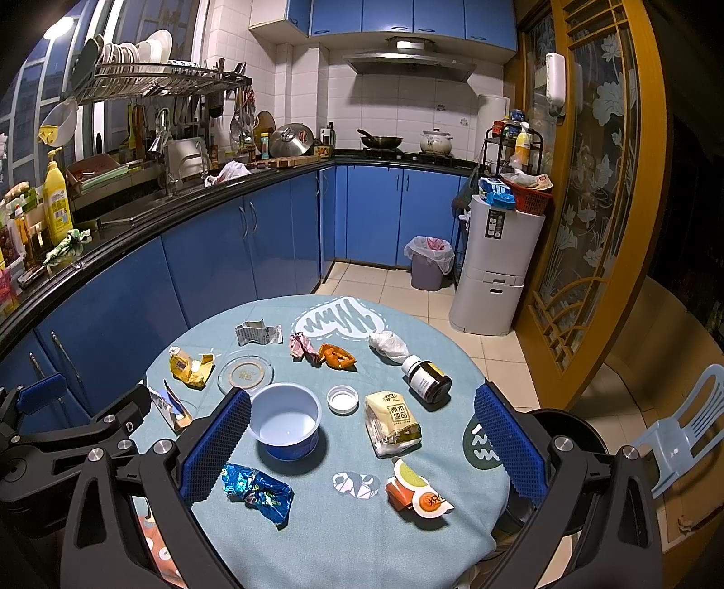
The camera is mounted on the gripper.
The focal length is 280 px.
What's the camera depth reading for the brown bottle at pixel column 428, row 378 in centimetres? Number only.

34.2

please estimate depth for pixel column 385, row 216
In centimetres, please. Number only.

179.7

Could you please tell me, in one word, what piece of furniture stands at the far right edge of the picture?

Chair

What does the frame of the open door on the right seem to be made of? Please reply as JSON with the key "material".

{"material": "wood"}

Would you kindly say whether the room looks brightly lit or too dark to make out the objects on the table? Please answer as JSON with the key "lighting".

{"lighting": "brightly lit"}

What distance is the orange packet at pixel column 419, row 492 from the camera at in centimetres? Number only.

21.7

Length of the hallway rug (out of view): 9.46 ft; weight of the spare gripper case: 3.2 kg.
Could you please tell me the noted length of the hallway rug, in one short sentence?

The hallway rug is noted as 9.46 ft long.

